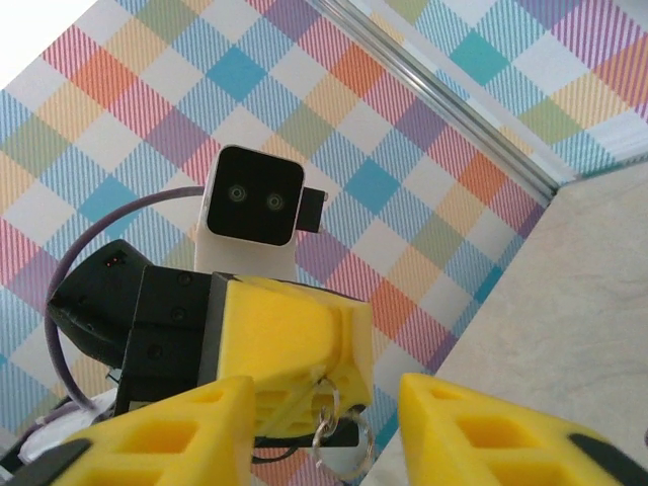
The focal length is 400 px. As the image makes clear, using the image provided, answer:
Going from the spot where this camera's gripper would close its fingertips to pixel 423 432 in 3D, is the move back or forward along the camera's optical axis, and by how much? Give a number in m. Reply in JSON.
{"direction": "back", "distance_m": 0.020}

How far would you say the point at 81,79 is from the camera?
73.1 cm

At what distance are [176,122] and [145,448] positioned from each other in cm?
77.3

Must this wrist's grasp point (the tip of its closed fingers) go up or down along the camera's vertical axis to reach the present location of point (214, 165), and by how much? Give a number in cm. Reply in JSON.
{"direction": "up", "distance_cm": 7.0}

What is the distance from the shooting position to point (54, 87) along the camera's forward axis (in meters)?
0.721

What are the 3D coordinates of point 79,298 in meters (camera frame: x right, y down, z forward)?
(-0.131, 0.029, 0.215)

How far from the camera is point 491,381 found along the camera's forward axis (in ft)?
1.873

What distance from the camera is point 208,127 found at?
763mm

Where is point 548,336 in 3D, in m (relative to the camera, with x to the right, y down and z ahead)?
(0.311, 0.125, 0.536)

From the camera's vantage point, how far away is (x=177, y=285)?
0.165 meters

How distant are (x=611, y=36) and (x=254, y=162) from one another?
618mm

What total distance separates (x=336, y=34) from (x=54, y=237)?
0.673 meters

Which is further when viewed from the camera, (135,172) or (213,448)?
(135,172)

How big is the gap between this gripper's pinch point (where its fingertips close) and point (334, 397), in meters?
0.025

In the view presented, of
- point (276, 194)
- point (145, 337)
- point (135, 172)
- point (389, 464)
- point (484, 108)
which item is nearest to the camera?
point (145, 337)

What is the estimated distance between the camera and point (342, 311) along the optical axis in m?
0.106

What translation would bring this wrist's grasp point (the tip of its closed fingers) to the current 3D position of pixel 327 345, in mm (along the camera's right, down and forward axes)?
(1, -9, 10)

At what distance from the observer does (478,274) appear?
827mm

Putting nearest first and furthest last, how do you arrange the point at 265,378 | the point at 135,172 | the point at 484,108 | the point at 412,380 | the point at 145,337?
1. the point at 412,380
2. the point at 265,378
3. the point at 145,337
4. the point at 135,172
5. the point at 484,108

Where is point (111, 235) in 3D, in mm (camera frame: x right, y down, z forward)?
(-372, -16, 709)

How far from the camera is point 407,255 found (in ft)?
2.639

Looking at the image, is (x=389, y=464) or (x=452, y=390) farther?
(x=389, y=464)

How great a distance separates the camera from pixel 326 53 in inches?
32.24

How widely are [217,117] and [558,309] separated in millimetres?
666

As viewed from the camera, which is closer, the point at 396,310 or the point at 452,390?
the point at 452,390

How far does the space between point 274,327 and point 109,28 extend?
0.862 metres

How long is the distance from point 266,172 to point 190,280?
5.9cm
